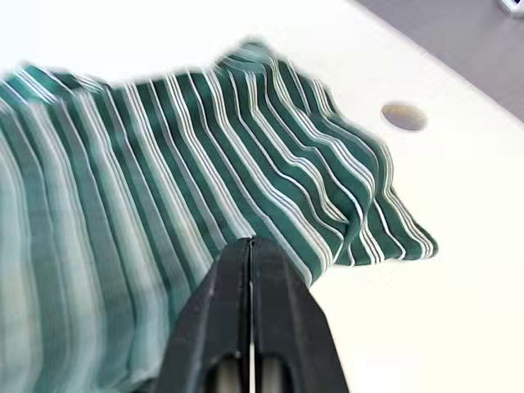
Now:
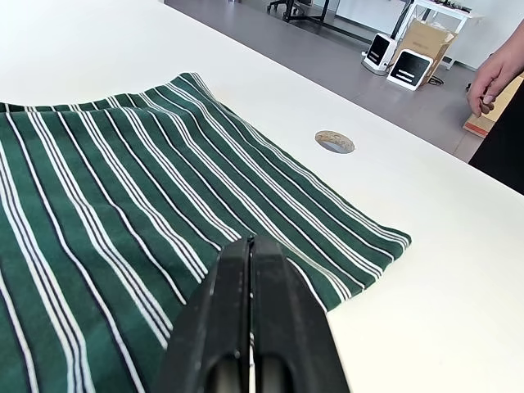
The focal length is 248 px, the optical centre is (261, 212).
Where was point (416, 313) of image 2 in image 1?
[426, 323]
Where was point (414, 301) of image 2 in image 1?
[429, 312]
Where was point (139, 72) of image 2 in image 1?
[222, 38]
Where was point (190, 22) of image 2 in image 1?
out of view
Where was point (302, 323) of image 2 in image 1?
on the gripper
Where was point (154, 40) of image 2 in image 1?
out of view
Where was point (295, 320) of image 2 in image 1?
on the gripper
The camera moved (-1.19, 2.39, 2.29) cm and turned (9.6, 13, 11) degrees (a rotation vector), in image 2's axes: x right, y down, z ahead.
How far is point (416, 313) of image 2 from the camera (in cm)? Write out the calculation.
In image 1: (426, 323)
Lens distortion: small
Corrected for the turn = (426, 323) rotated by (-9.6, -13, -11) degrees = (384, 331)
Parallax in x = 384 - 416 = -32 px
Pixels from centre = 384 - 261 = 123 px
Depth = (focal length * move right - pixels from centre * move ahead) / parallax = (248 * (-1.19) - 123 * 2.29) / (-32) = (-295.12 - 281.67) / (-32) = -576.79 / (-32) = 18.0 cm
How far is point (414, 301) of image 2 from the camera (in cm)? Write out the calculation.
In image 1: (429, 312)
Lens distortion: small
Corrected for the turn = (429, 312) rotated by (-9.6, -13, -11) degrees = (383, 319)
Parallax in x = 383 - 414 = -31 px
Pixels from centre = 383 - 261 = 122 px
Depth = (focal length * move right - pixels from centre * move ahead) / parallax = (248 * (-1.19) - 122 * 2.29) / (-31) = (-295.12 - 279.38) / (-31) = -574.5 / (-31) = 18.5 cm
